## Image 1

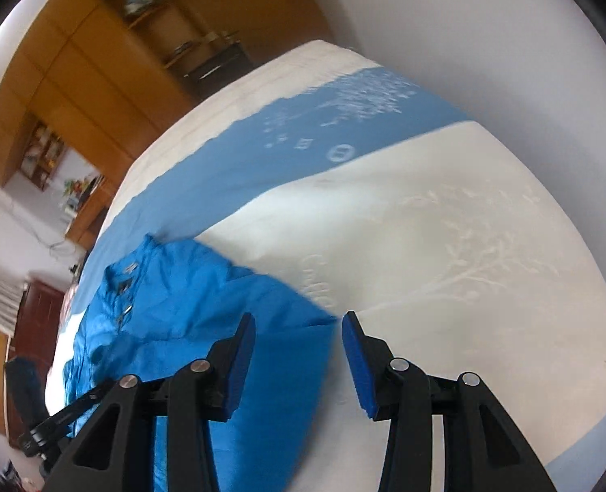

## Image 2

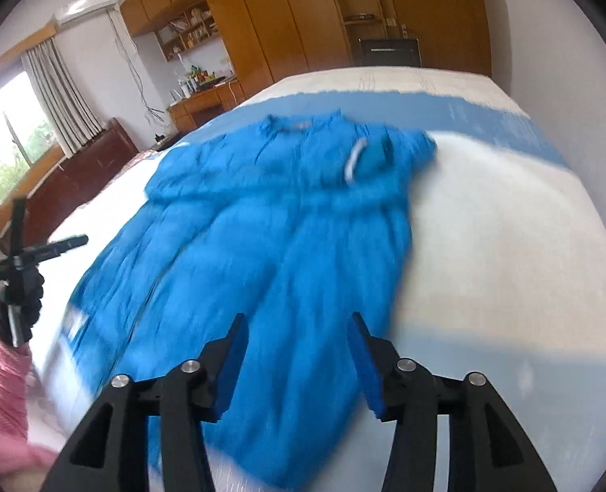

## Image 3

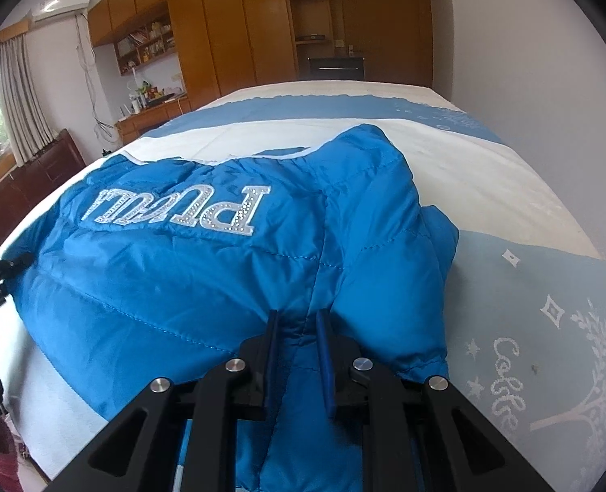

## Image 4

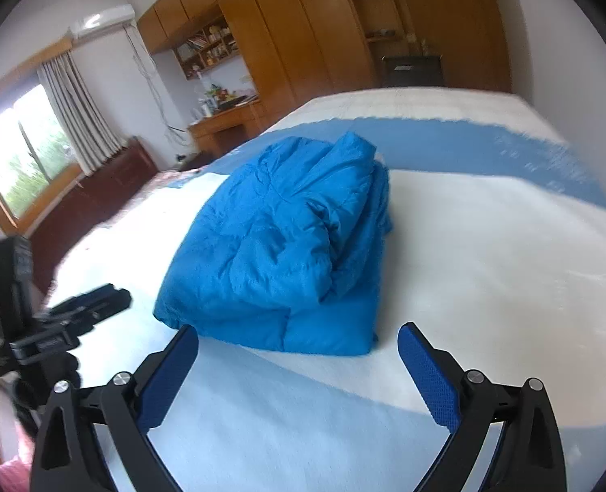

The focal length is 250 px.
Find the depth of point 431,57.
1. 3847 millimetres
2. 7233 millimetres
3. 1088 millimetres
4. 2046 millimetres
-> 3
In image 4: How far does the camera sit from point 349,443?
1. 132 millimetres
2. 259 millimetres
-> 1
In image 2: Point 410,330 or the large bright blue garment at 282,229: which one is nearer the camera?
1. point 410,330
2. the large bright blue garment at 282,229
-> 1
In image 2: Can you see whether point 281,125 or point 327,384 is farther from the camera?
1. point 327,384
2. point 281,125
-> 2
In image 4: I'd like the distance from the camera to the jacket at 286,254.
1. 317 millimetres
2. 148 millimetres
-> 2
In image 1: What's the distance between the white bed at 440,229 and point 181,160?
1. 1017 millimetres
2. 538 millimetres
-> 2
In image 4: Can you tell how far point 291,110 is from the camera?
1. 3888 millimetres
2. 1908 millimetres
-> 2
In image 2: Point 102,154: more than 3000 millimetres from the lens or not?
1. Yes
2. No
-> 2
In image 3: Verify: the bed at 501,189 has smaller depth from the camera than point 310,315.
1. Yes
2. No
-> 2
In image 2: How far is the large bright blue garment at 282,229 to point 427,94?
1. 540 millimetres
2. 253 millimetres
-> 1
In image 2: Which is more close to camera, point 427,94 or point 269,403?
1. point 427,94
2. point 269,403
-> 2
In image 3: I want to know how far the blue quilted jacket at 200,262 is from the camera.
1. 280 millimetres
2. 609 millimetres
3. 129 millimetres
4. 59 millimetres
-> 3
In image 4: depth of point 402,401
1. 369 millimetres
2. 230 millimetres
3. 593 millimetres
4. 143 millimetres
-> 4
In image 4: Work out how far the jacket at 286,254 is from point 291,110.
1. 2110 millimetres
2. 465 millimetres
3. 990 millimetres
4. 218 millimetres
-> 1
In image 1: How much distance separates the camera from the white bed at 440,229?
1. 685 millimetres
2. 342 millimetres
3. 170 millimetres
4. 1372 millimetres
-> 3
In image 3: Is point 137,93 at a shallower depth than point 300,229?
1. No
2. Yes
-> 1
